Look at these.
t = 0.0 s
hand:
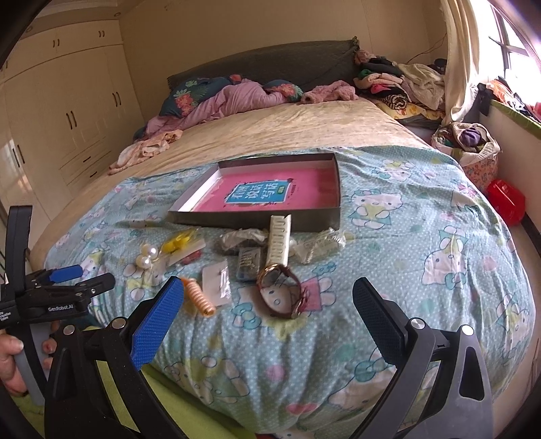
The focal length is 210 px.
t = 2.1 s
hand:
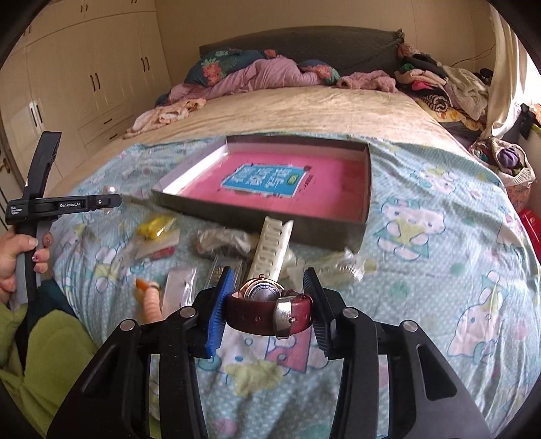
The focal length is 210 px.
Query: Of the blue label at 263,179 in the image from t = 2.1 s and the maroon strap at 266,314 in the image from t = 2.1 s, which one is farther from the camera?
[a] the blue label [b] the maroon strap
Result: [a]
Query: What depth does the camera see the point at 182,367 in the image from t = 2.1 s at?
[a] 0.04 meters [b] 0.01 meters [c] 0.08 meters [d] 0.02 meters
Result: [a]
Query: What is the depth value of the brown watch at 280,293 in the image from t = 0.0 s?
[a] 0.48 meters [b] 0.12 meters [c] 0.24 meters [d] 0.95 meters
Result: [c]
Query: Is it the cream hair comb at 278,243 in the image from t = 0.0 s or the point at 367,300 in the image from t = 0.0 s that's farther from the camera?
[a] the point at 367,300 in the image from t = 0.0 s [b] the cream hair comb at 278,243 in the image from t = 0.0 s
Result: [b]
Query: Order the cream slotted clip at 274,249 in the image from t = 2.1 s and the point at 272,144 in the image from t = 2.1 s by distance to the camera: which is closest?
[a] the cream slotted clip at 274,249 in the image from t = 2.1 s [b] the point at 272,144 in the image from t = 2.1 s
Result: [a]
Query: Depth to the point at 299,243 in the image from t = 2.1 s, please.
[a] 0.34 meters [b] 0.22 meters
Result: [b]
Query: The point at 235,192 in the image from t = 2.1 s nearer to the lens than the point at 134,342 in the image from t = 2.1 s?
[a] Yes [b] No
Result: [b]
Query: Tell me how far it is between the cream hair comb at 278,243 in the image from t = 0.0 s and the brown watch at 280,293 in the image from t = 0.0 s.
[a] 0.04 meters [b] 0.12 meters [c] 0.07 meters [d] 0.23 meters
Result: [c]
